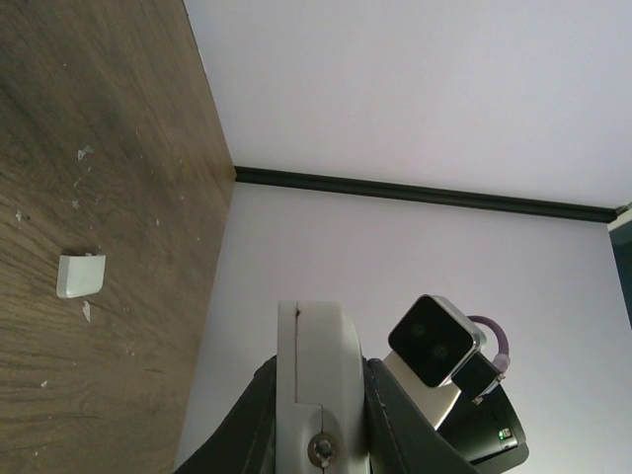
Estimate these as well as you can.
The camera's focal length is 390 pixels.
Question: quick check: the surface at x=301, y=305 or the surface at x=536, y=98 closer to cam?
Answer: surface at x=301, y=305

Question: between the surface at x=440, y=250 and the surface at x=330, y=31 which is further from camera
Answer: surface at x=440, y=250

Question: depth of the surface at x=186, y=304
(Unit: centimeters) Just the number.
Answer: 64.9

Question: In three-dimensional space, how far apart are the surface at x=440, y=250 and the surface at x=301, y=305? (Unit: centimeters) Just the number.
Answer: 86.8

